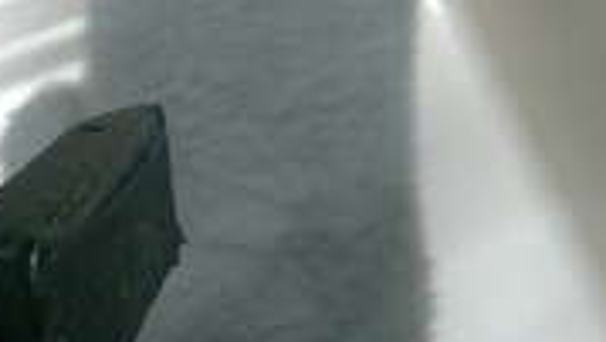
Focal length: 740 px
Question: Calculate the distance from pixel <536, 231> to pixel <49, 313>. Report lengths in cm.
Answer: About 17.3 centimetres.

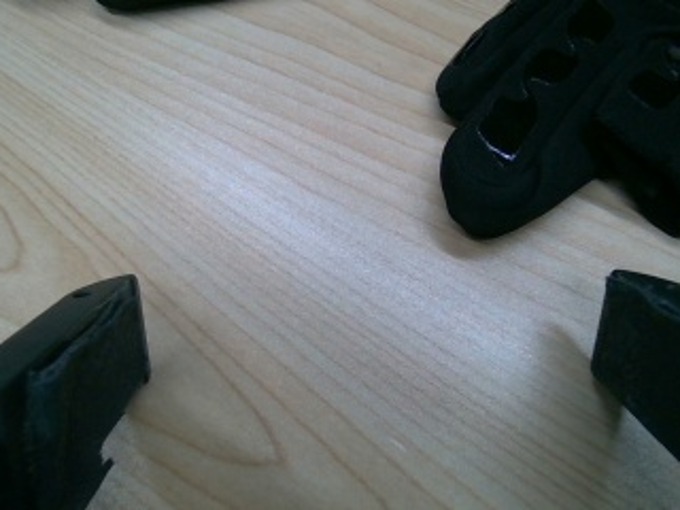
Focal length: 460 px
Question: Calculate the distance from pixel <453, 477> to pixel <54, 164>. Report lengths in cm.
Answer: About 12.1 centimetres.

